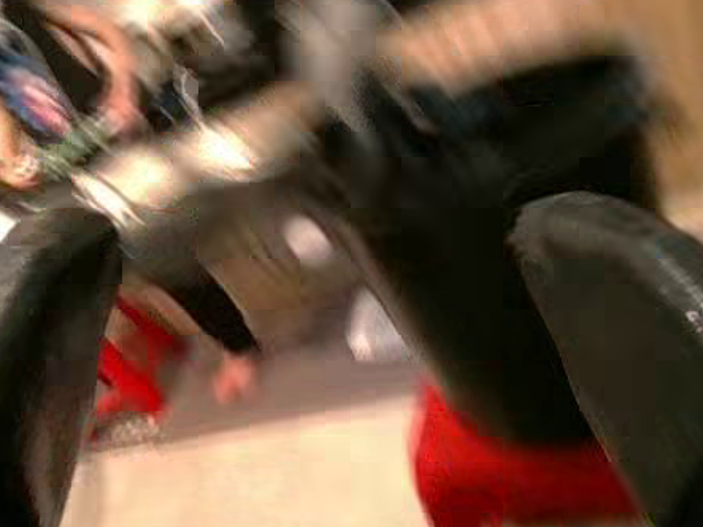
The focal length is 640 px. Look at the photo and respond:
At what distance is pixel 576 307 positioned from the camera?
9.1 cm

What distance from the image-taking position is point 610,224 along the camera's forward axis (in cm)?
8.4

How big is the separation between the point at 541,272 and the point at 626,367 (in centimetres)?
2.3

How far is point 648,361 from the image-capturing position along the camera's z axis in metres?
0.08

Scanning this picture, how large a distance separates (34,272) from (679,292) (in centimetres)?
6.9

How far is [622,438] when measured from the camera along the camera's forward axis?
0.278 feet

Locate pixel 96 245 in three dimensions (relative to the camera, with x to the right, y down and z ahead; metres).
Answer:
(-0.034, -0.002, 0.082)

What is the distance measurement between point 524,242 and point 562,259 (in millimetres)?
15

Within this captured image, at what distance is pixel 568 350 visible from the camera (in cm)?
9.7

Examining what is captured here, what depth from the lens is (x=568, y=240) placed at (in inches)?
3.57

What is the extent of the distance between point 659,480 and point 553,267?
0.03 meters

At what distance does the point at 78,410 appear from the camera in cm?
7.7

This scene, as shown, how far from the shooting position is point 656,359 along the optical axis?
75mm

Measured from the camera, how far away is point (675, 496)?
75 mm

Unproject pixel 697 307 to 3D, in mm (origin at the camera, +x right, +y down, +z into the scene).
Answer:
(35, 4, 69)

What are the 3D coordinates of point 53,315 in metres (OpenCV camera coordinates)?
(-0.032, 0.006, 0.068)
